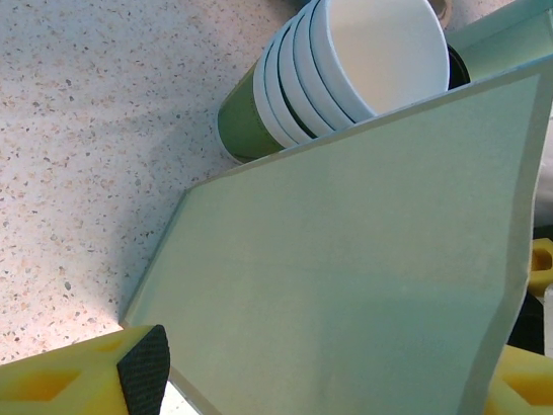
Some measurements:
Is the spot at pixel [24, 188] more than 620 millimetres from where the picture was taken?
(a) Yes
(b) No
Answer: b
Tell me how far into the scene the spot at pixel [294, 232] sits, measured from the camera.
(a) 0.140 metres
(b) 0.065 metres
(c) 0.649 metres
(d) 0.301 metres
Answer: a
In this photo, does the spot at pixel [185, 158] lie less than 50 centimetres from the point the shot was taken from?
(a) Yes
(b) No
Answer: a
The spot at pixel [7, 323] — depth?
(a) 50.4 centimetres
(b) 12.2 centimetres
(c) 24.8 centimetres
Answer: c
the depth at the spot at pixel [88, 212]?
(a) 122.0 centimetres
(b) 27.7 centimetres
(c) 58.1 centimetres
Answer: b
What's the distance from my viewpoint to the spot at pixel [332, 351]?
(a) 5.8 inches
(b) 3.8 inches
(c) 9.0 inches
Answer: b
